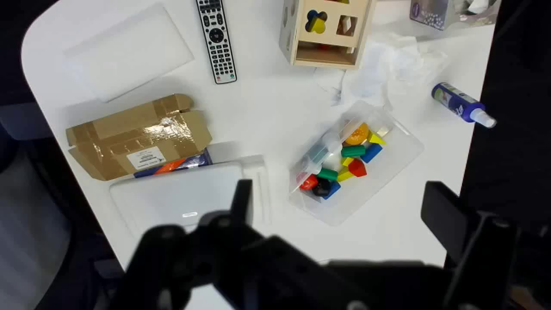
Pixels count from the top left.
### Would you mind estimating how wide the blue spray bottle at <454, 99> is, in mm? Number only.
52

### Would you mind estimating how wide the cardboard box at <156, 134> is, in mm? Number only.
152

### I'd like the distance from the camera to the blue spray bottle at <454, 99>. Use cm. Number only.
75.8

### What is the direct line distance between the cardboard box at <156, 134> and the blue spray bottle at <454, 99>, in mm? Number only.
706

